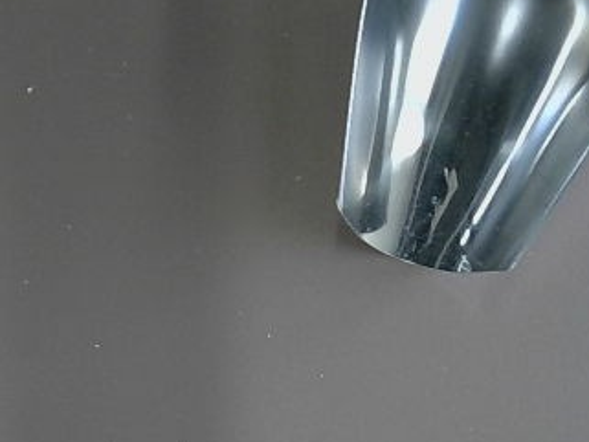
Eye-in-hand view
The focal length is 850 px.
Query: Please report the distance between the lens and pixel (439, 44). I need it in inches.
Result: 12
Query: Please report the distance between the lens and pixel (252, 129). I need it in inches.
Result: 13
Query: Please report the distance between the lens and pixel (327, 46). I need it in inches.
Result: 13
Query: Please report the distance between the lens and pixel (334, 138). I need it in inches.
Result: 13
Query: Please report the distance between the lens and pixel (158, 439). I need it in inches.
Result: 13
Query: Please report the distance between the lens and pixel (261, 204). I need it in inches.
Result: 13
